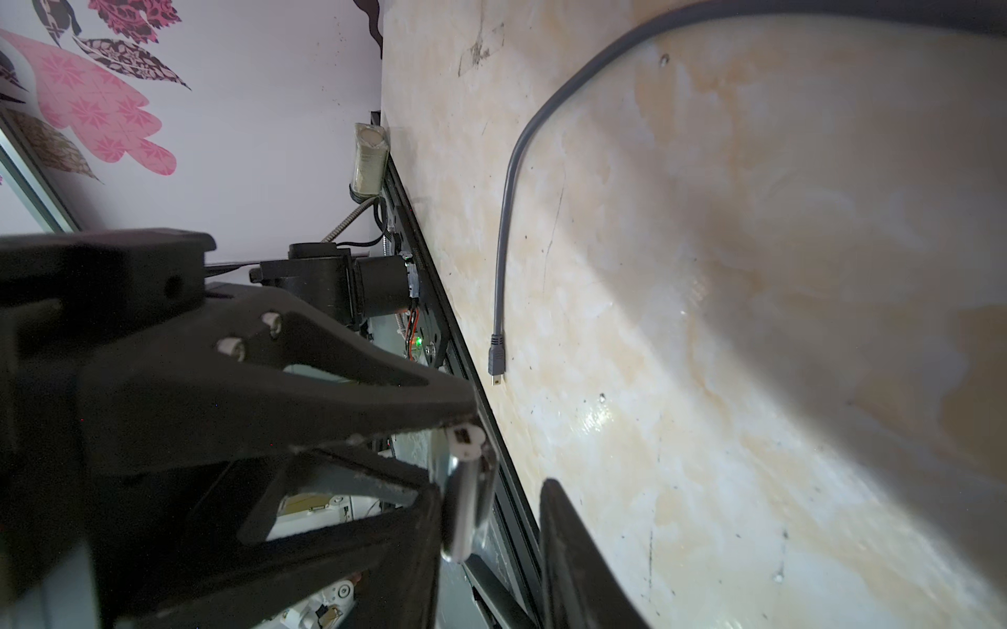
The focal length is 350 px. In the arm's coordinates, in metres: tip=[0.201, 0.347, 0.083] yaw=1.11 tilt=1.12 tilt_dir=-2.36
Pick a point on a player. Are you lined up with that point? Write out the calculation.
Player: pixel (462, 507)
Where the gripper would land if lowered vertically: (675, 436)
Error right in the image ≈ 0.001 m
Error up in the image ≈ 0.004 m
Image right, in the arm's axes = (cos(yaw), sin(yaw)) = (cos(1.11), sin(1.11)) = (0.445, 0.896)
Image up, in the arm's axes = (-sin(yaw), cos(yaw)) = (-0.896, 0.445)
Move = error right × image right + error up × image up = 0.001 × (0.445, 0.896) + 0.004 × (-0.896, 0.445) = (-0.003, 0.003) m
Target = tip + move = (0.201, 0.347) + (-0.003, 0.003) = (0.198, 0.350) m
Distance to move = √((-0.003)² + 0.003²) = 0.004 m
Lined up (within 0.02 m)? 0.004 < 0.02, so yes
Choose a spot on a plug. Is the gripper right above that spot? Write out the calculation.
Plug: pixel (497, 366)
Where the gripper would land if lowered vertically: (675, 436)
Error right in the image ≈ -0.131 m
Error up in the image ≈ -0.015 m (measured parallel to the ground, though from here the point appears above the landing spot)
Image right, in the arm's axes = (cos(yaw), sin(yaw)) = (cos(1.11), sin(1.11)) = (0.445, 0.896)
Image up, in the arm's axes = (-sin(yaw), cos(yaw)) = (-0.896, 0.445)
Move = error right × image right + error up × image up = -0.131 × (0.445, 0.896) + (-0.015) × (-0.896, 0.445) = (-0.045, -0.124) m
Target = tip + move = (0.201, 0.347) + (-0.045, -0.124) = (0.156, 0.223) m
Distance to move = √((-0.045)² + (-0.124)²) = 0.132 m
Lined up (within 0.02 m)? 0.132 ≥ 0.02, so no
